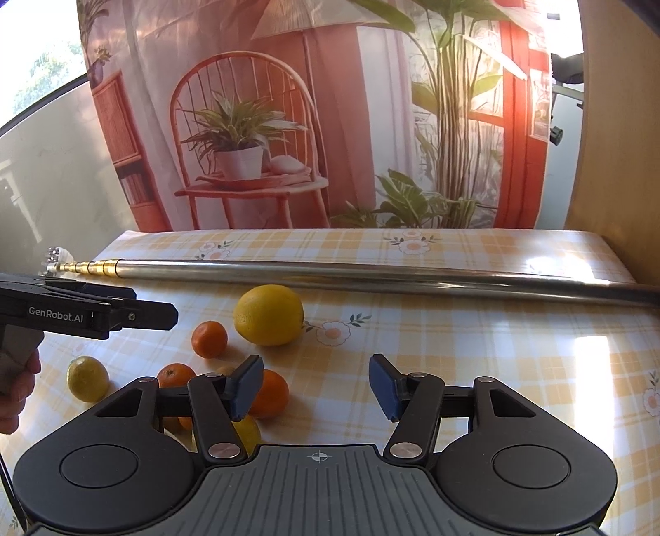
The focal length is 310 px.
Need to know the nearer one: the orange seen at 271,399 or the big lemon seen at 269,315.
The orange.
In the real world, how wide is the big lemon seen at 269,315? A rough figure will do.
6 cm.
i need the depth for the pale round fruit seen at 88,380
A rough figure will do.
22 cm.
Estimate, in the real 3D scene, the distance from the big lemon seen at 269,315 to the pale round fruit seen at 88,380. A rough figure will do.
19 cm.
